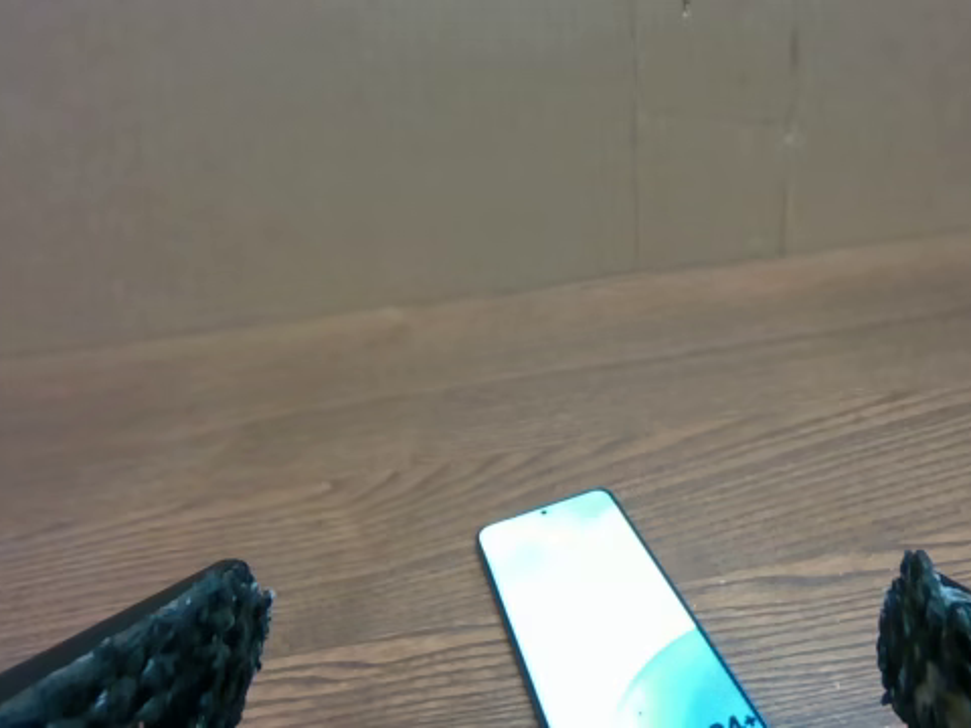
1. In the wrist camera, up or down from the end effector centerline, how far is the phone at (618, 658)? (Unit: inches) No need to be exact. Write numbers in words.
six inches down
2. What's the approach distance from the fingertips to the phone at (618, 658)? (Unit: inches) No need to be exact. Write numbers in words.
five inches
3. State whether the phone at (618, 658) appears left or right of the gripper.
right
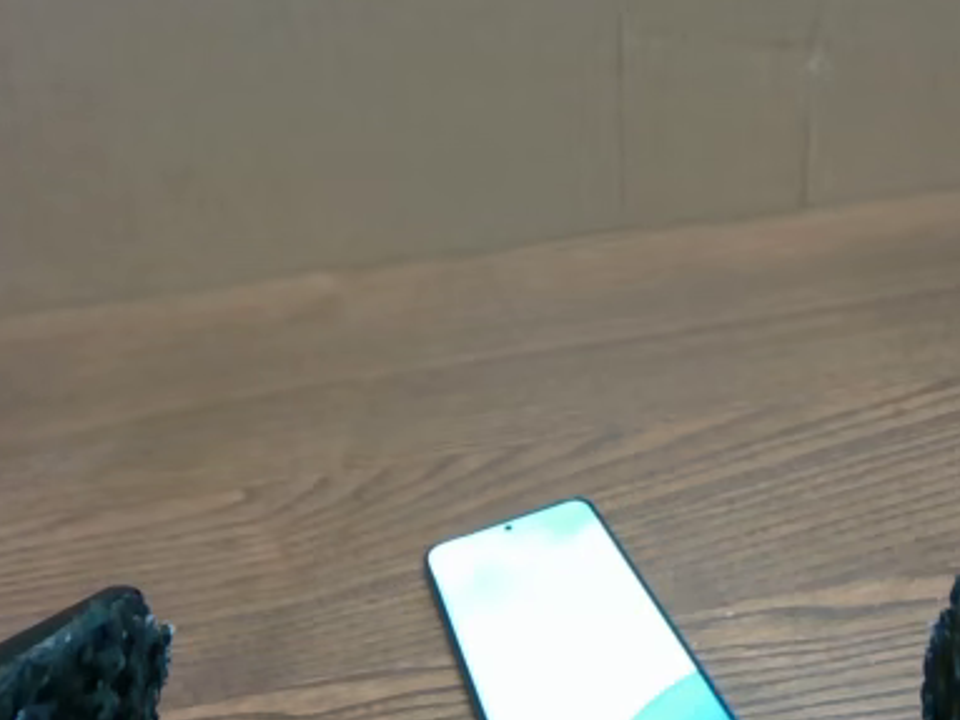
4. In the wrist camera, up or down from the end effector centerline, how far is the phone at (600, 708)? (Unit: inches) No need to be exact. Write numbers in words.
six inches down
5. What's the approach distance from the fingertips to the phone at (600, 708)? (Unit: inches) No need to be exact. Write numbers in words.
five inches
6. State whether the phone at (600, 708) appears left or right of the gripper.
right
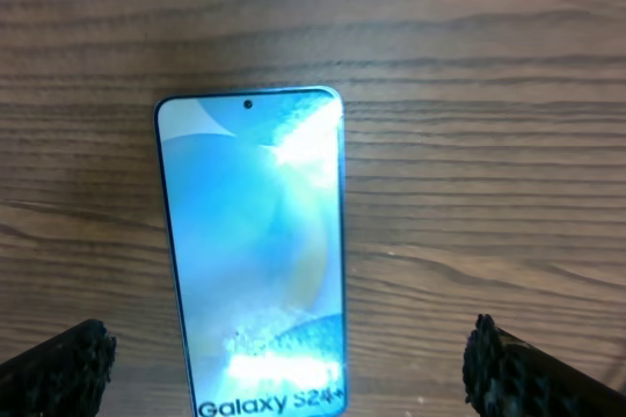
7. In the wrist camera, up or down from the end effector centerline, how far is the phone at (250, 144)? (Unit: inches) No need to be exact. Write numbers in words.
one inch up
8. What's the approach distance from the fingertips to the phone at (250, 144)? (Unit: inches) No need to be exact. Write numbers in words.
three inches
9. State whether the phone at (250, 144) appears left or right of the gripper.
left
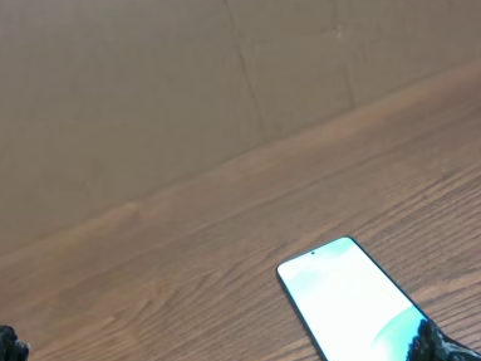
10. What's the approach distance from the fingertips to the phone at (363, 317)? (Unit: inches) No need to be exact. Write numbers in words.
six inches
11. State whether the phone at (363, 317) appears left or right of the gripper.
right
